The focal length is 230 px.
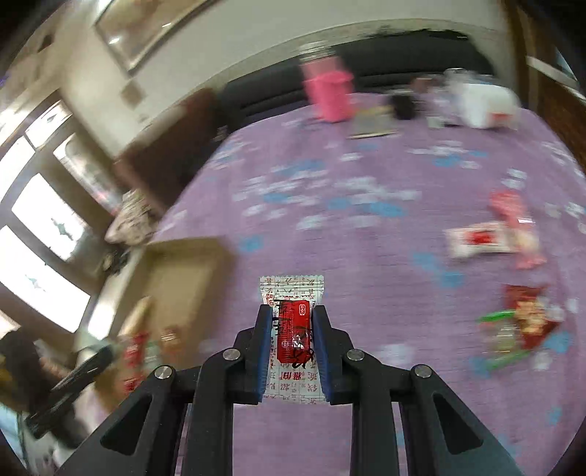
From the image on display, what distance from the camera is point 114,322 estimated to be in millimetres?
290

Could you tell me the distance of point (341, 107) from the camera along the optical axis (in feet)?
1.269

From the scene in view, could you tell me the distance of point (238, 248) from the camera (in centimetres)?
30.5

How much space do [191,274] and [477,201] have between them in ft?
1.315

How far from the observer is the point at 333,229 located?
0.257 metres

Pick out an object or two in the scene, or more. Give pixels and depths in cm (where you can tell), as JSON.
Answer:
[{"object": "pink bottle", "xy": [330, 92], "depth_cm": 36.1}, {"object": "dark cup", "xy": [403, 104], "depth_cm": 32.0}, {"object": "red label", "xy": [293, 315], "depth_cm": 11.4}, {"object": "white tub", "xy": [483, 104]}]

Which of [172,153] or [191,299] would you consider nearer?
[191,299]

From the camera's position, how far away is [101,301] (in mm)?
2081

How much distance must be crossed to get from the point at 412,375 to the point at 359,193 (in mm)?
242

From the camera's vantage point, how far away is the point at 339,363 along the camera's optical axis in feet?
0.245

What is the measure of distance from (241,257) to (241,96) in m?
1.463

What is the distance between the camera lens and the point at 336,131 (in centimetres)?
39.2

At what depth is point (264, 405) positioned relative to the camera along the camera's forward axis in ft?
0.578

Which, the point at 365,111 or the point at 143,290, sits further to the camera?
the point at 365,111

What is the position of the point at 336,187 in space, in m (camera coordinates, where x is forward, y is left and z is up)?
(0.295, -0.064, 0.089)

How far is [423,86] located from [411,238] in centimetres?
35.1

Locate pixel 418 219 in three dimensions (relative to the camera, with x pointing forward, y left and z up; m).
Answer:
(0.218, -0.143, 0.037)

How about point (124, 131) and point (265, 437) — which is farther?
point (124, 131)
